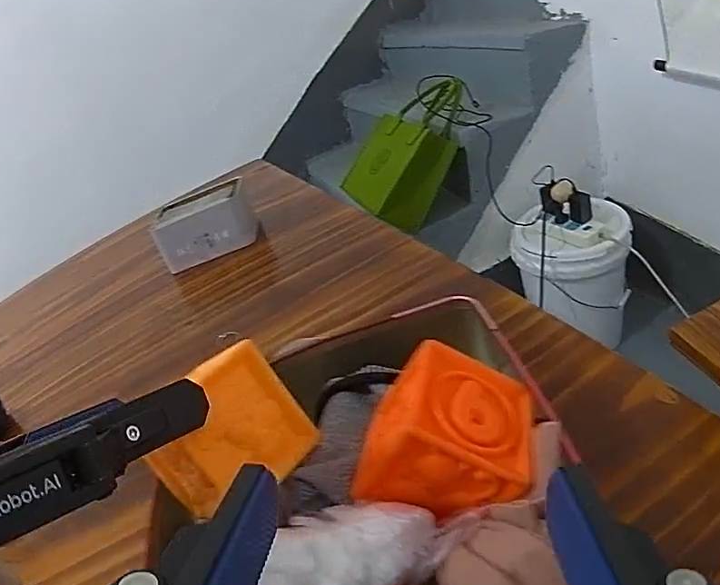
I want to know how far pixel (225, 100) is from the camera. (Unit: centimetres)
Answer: 191.3 cm
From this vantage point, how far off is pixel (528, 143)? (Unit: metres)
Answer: 1.354 m
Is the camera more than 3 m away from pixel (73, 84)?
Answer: No
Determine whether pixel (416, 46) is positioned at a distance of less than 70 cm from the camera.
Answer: No
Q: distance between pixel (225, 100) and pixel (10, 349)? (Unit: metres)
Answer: 1.503 m
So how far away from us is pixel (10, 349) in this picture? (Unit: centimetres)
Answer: 62.0 cm
